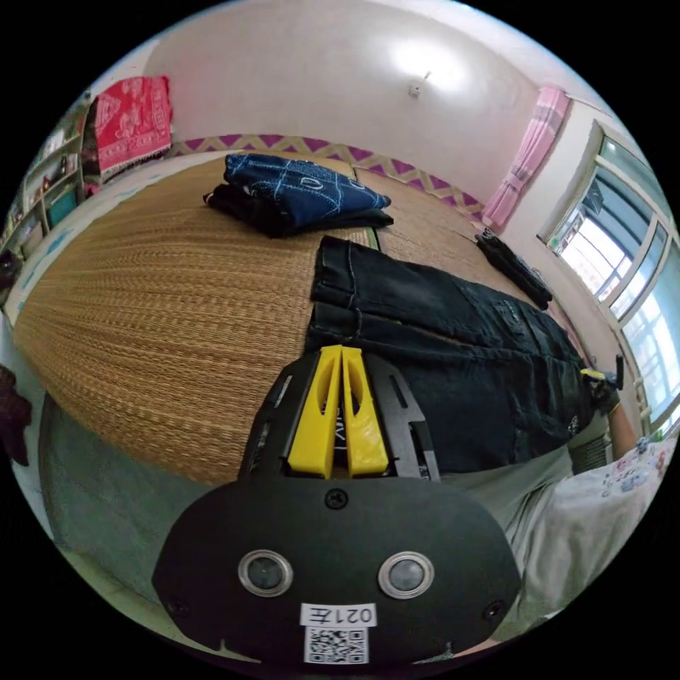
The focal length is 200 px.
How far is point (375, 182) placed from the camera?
1.006 metres

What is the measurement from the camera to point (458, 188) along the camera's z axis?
57.08 inches

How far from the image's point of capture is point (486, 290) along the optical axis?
0.455m

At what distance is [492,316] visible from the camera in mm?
383

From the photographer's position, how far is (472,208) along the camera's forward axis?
1.600m

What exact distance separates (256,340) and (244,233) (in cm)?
24.5

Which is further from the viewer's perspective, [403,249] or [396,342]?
[403,249]

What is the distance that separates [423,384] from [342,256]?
24.5cm

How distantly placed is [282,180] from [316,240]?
0.142 m

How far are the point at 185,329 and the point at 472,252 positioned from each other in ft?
3.155

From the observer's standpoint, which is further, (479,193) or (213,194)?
(479,193)

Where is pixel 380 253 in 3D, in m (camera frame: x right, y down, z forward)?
(0.073, -0.183, 0.363)

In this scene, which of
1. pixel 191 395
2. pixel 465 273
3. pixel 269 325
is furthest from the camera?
pixel 465 273

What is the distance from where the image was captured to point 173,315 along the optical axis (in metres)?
0.195

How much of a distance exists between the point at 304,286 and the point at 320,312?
0.182ft

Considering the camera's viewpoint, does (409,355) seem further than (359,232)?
No

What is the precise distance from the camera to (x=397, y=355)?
240 millimetres

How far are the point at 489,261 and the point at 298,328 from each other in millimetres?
880

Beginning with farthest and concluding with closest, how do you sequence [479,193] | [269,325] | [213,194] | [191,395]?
1. [479,193]
2. [213,194]
3. [269,325]
4. [191,395]

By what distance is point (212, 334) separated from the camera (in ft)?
0.651

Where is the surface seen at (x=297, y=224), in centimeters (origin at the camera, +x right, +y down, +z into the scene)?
(-7.8, -20.7, 29.8)

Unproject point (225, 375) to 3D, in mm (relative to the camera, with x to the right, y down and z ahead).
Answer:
(-119, 29, 180)

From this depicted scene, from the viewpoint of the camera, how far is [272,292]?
9.98 inches
